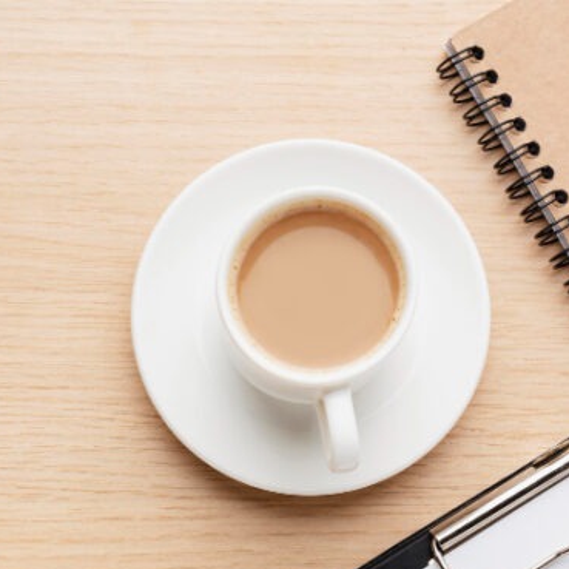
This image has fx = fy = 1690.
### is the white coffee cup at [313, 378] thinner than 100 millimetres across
yes

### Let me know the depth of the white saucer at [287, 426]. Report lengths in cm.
53.5 centimetres

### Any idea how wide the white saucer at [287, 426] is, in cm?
11.3 centimetres

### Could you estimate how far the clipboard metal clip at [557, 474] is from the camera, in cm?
53.8 centimetres

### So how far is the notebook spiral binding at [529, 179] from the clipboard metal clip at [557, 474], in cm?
9.6 centimetres

